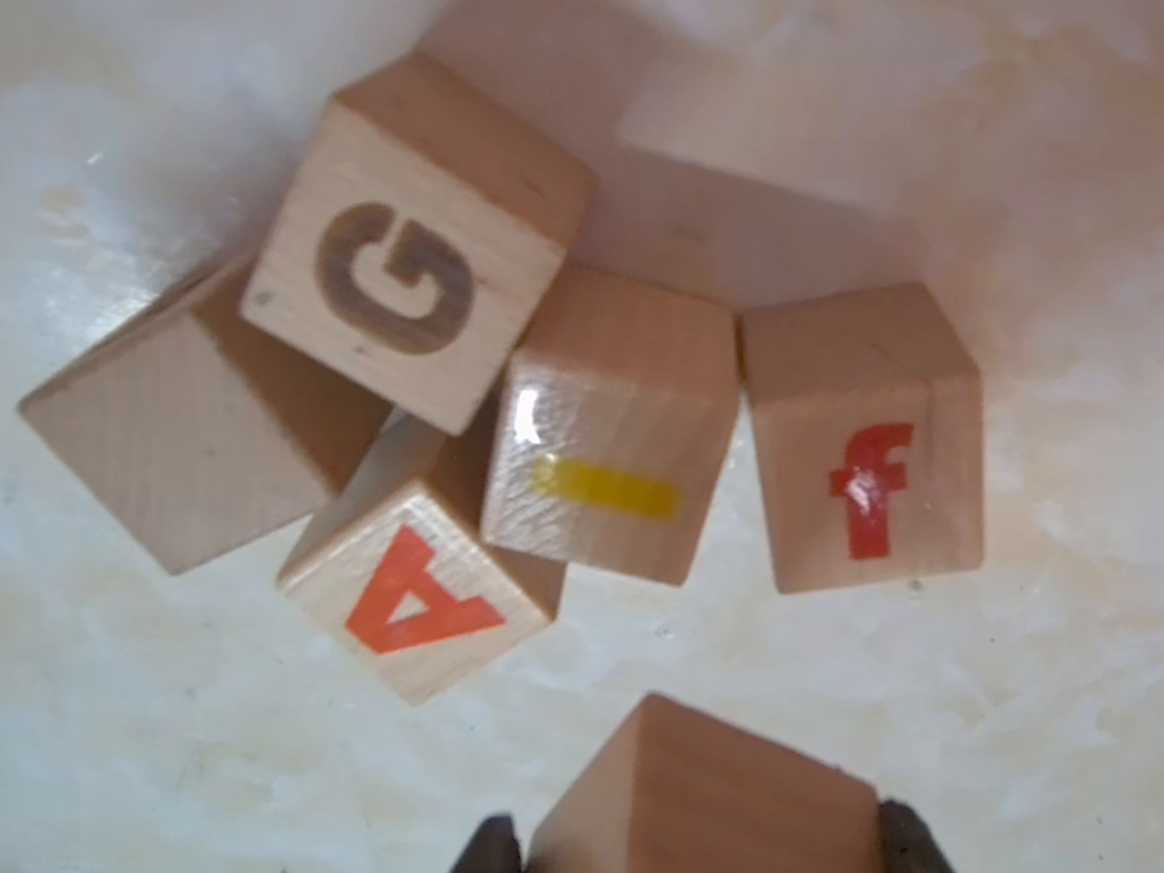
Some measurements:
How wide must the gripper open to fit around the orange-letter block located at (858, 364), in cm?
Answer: approximately 2.9 cm
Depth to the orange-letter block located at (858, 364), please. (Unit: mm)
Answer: approximately 110 mm
